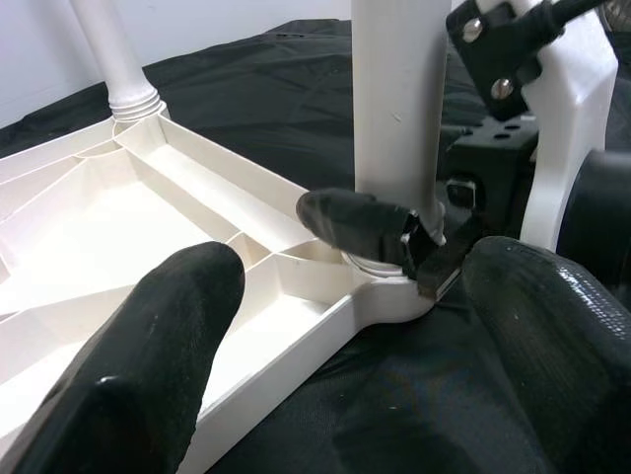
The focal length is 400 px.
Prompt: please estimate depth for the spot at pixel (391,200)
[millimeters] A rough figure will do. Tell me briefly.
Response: The z-distance from the camera to the spot at pixel (391,200) is 179 mm.

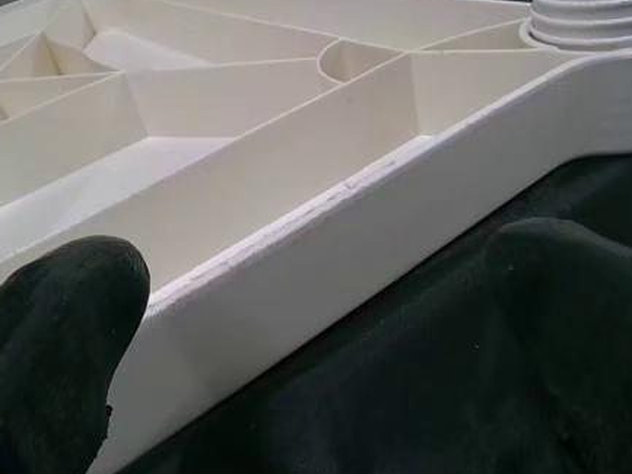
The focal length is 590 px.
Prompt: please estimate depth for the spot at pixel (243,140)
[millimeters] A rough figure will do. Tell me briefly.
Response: The z-distance from the camera to the spot at pixel (243,140) is 172 mm.

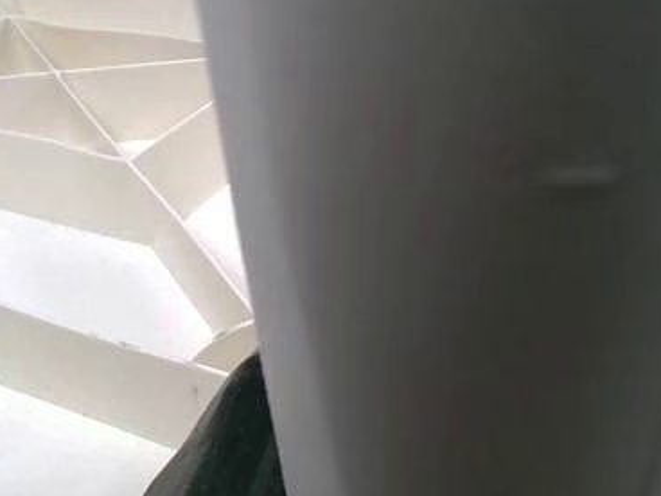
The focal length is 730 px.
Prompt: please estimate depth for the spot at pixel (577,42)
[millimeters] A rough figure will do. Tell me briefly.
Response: The z-distance from the camera to the spot at pixel (577,42) is 43 mm.

